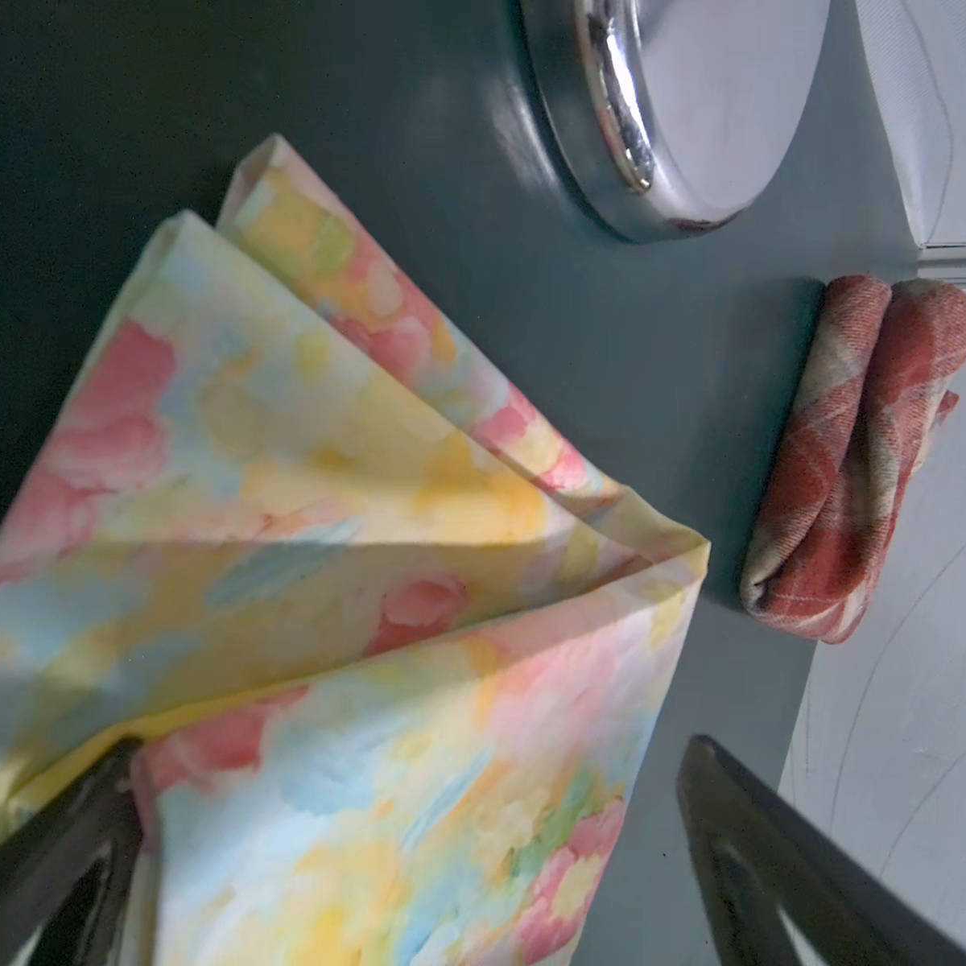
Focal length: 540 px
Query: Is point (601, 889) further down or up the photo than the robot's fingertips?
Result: down
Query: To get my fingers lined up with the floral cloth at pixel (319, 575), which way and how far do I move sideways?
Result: left: 0.018 m
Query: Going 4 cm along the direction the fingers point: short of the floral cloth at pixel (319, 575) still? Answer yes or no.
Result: no
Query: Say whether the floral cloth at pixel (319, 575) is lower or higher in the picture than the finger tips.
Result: higher
